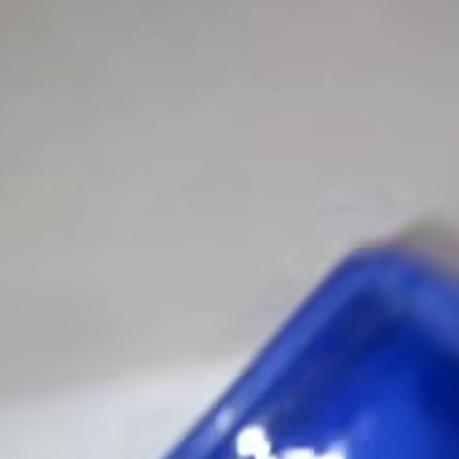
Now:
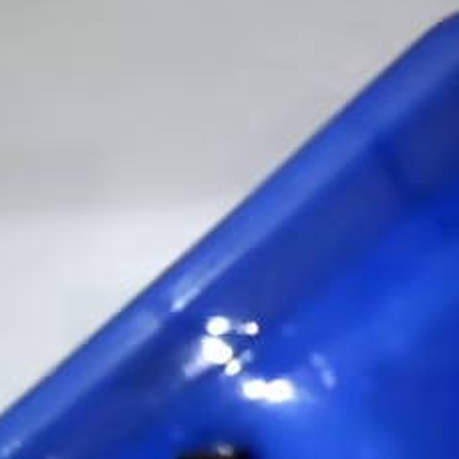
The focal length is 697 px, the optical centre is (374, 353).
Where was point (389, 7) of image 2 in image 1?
[348, 204]
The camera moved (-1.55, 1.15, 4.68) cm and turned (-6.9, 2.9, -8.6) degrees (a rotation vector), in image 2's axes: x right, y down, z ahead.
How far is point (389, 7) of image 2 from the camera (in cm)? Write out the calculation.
Match in image 1: (348, 204)
Lens distortion: small
Without the rotation = (348, 204) rotated by (6.9, -2.9, 8.6) degrees = (341, 108)
Shift in y = 108 - 7 = 101 px
Pixels from centre = 108 - 353 = -245 px
Depth = (focal length * move down - pixels from centre * move ahead) / shift = (697 * 1.15 - (-245) * 4.68) / 101 = (801.55 - (-1146.6)) / 101 = 1948.15 / 101 = 19.3 cm
